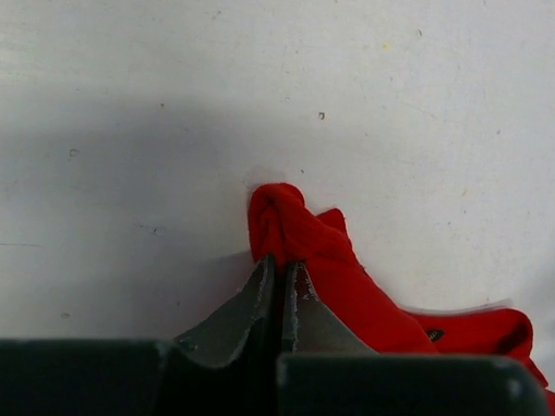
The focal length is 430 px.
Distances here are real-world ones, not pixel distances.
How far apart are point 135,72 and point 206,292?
76mm

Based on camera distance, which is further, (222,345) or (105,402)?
(222,345)

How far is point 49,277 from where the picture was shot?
127 millimetres

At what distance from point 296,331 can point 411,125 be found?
139 mm

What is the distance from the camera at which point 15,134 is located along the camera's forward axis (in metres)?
0.116

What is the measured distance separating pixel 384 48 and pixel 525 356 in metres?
0.217

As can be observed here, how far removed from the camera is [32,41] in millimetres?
115

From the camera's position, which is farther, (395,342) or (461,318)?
(461,318)

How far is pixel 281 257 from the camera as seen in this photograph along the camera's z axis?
0.505ft

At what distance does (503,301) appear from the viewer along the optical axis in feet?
0.874

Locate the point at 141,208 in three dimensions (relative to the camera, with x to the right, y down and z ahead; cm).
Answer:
(-4.3, 0.0, 13.7)

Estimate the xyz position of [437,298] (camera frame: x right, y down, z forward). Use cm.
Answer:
(8.8, 5.0, 22.8)

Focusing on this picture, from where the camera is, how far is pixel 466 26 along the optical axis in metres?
0.202

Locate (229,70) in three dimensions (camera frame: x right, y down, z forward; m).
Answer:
(-0.016, -0.046, 0.144)

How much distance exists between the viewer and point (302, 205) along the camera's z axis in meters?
0.152

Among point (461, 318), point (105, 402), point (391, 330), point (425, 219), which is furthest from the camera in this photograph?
point (461, 318)

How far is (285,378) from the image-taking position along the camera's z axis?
0.032 meters

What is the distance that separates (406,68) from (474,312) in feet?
0.505

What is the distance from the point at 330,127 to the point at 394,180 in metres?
0.045

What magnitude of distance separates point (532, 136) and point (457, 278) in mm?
100

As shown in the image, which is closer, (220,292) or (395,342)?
(220,292)

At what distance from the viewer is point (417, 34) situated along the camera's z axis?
7.31 inches

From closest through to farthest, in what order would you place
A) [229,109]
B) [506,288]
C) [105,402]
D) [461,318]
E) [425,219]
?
1. [105,402]
2. [229,109]
3. [425,219]
4. [461,318]
5. [506,288]
